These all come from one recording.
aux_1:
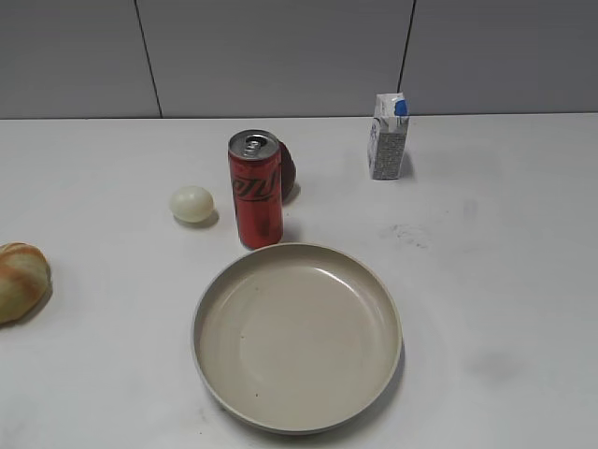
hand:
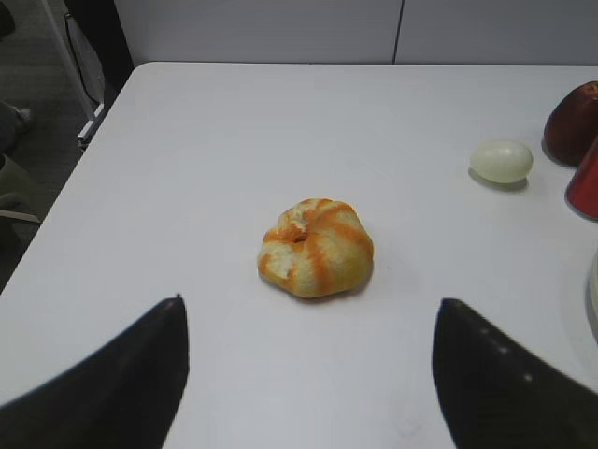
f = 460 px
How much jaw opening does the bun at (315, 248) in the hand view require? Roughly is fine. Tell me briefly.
roughly 0.10 metres
